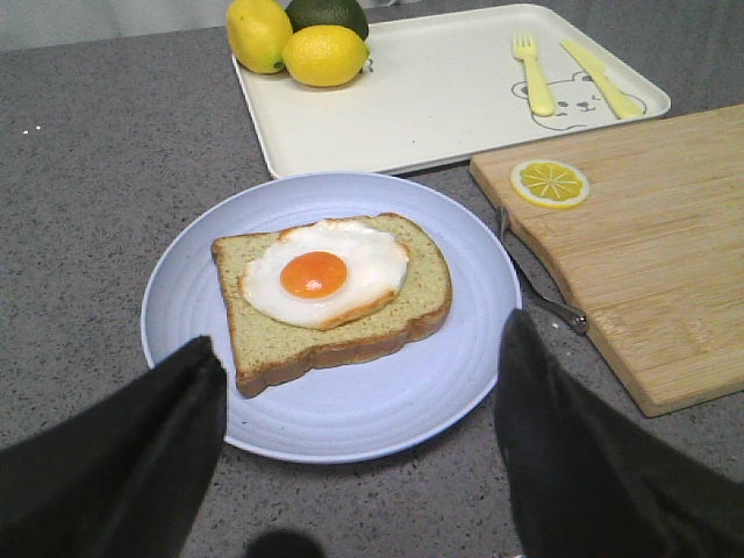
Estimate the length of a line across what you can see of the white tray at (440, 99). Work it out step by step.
Real size: about 37.6 cm
Edges: (255, 125), (608, 53)
Apparent size = sqrt((608 - 255)^2 + (125 - 53)^2) = 360 px
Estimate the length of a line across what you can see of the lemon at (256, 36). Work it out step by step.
Real size: about 6.4 cm
Edges: (228, 36), (290, 36)
Apparent size = 290 - 228 = 62 px
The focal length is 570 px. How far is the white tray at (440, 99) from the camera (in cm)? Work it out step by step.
Depth = focal length * real size / apparent size = 570 * 37.6 / 360 = 59.5 cm
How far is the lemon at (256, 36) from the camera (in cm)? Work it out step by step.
Depth = focal length * real size / apparent size = 570 * 6.4 / 62 = 58.8 cm
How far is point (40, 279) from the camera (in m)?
0.39
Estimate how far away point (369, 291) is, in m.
0.34
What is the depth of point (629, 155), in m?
0.46
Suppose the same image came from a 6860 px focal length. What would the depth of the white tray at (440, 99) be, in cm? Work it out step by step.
Depth = focal length * real size / apparent size = 6860 * 37.6 / 360 = 716.5 cm
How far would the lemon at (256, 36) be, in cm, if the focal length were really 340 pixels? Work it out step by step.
Depth = focal length * real size / apparent size = 340 * 6.4 / 62 = 35.1 cm
